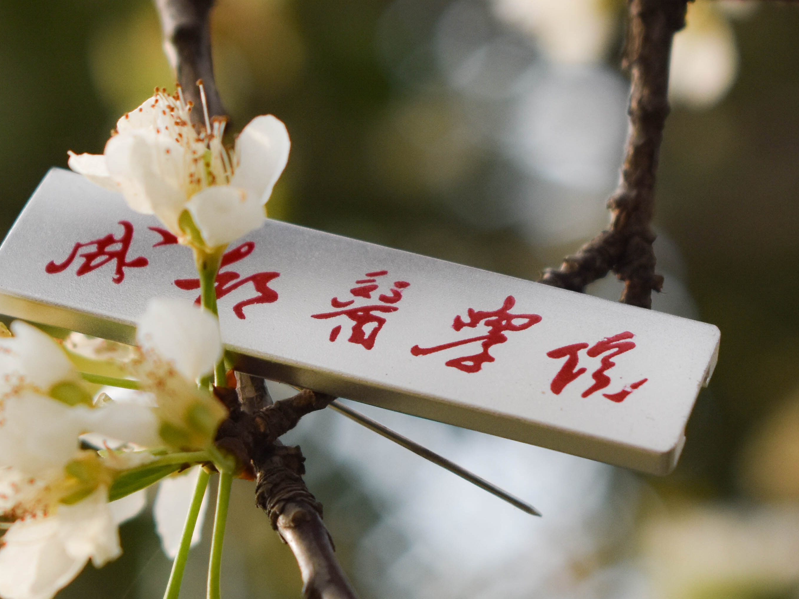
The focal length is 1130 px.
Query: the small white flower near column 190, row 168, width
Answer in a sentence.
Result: The small white flower near column 190, row 168 is approximately 0.5 inches in width.
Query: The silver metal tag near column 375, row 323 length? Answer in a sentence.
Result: The actual length of the silver metal tag near column 375, row 323 is close to 2.0 inches.
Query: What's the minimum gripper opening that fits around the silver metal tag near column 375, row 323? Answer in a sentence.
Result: To grasp the silver metal tag near column 375, row 323, the gripper must open about 0.4 inches.
